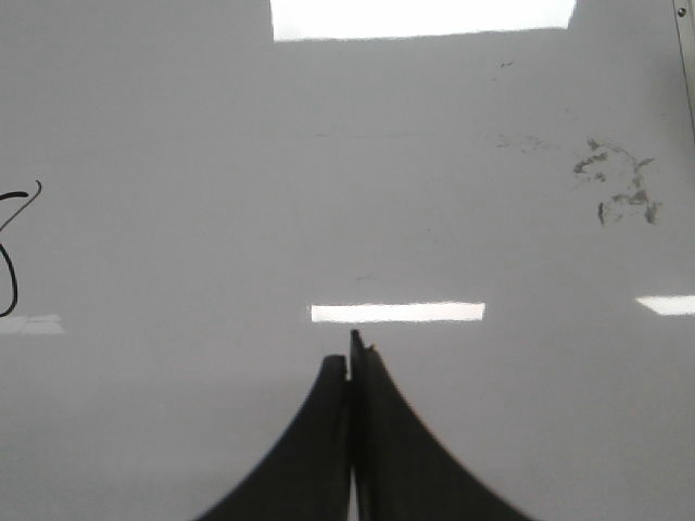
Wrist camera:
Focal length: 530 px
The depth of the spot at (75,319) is 34 cm.
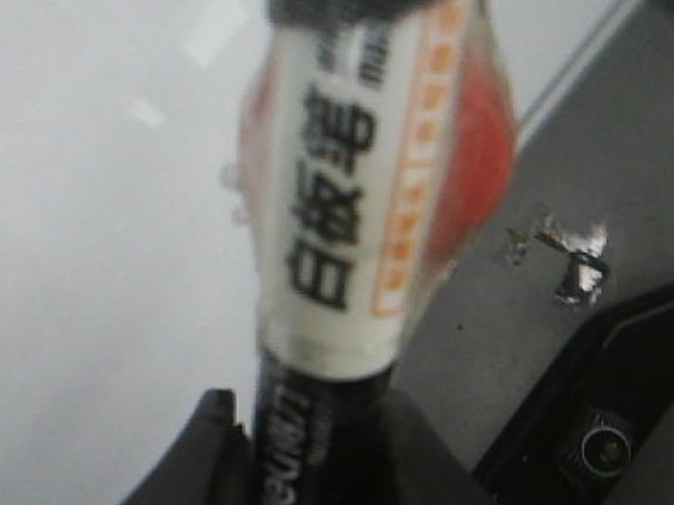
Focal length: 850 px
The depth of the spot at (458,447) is 108 cm.
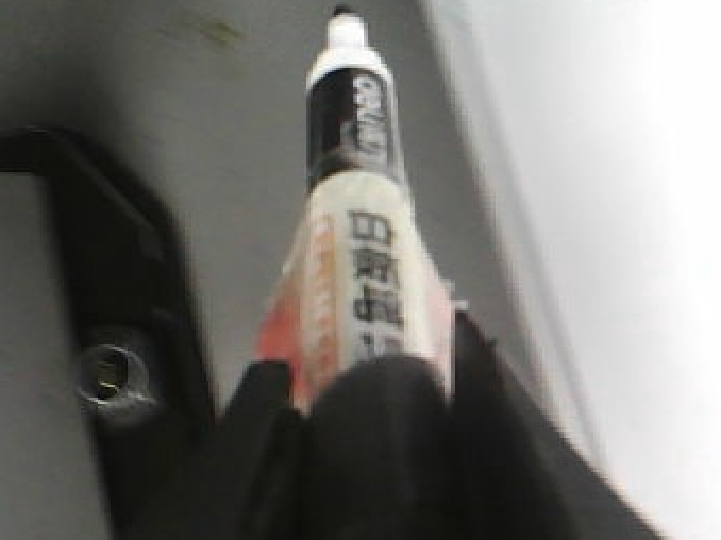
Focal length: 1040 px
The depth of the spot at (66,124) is 111 cm.
